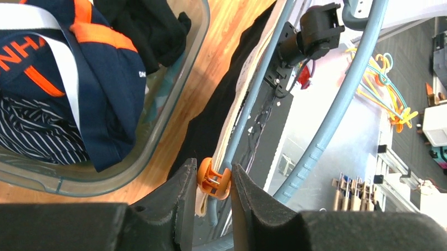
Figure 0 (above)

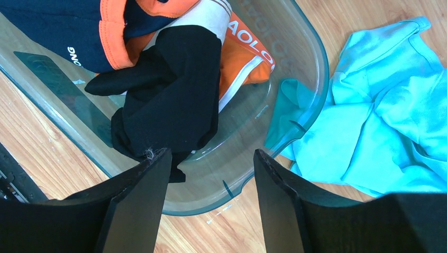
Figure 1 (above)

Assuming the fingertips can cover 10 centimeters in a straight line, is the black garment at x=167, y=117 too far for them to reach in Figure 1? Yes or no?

No.

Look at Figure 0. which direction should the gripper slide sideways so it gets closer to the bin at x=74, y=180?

left

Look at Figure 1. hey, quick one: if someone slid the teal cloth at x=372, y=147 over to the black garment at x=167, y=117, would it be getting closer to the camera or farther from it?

closer

